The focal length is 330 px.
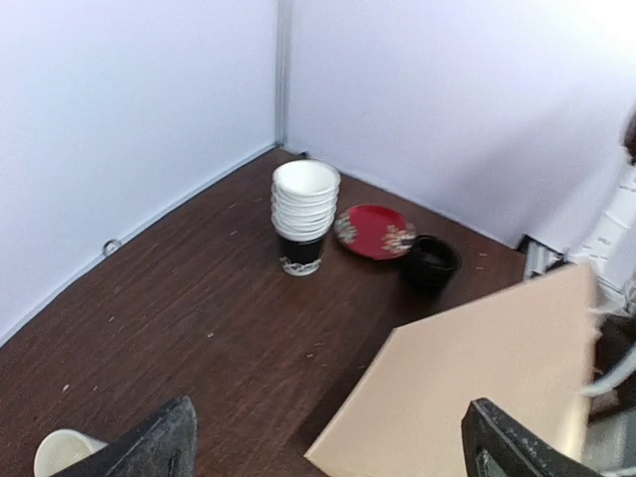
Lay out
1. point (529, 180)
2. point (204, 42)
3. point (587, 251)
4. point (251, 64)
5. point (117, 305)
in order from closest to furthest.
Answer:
point (587, 251), point (117, 305), point (204, 42), point (529, 180), point (251, 64)

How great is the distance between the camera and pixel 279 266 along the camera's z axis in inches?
22.63

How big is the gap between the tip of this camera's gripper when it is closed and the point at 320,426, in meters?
0.341

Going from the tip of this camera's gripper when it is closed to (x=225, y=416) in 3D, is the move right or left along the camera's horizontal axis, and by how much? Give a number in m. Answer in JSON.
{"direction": "left", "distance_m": 0.133}

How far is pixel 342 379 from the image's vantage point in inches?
17.23

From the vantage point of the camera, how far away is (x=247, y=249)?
1.959 ft

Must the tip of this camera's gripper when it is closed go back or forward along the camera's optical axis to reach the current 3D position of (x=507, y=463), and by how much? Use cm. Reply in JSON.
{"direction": "back", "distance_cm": 3.1}

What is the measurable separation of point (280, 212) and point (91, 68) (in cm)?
40.4

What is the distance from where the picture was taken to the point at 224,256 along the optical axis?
580 mm

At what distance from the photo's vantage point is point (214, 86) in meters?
0.648

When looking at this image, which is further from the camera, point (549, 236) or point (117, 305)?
point (549, 236)

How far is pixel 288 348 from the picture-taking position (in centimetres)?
46.5

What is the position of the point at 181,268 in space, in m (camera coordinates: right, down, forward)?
(-0.256, 0.035, 0.551)

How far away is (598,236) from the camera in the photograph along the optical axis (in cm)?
37.8

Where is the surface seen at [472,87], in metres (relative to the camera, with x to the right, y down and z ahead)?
(0.298, -0.329, 0.586)

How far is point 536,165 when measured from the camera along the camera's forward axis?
600 mm

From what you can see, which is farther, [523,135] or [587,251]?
[523,135]

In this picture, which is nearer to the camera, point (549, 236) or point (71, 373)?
point (71, 373)

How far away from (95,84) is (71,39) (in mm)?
94

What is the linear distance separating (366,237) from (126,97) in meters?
0.520

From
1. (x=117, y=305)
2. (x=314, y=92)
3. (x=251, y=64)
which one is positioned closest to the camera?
(x=117, y=305)

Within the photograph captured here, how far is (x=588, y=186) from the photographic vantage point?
1.804ft

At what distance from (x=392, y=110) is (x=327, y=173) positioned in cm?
35.0

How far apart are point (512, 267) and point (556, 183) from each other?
211mm

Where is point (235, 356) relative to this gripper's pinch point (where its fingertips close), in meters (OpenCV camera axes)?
(-0.132, 0.099, 0.354)

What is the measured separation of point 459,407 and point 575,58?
2.071 feet

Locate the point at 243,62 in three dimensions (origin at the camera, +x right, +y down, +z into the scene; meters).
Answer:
(-0.193, -0.435, 0.681)
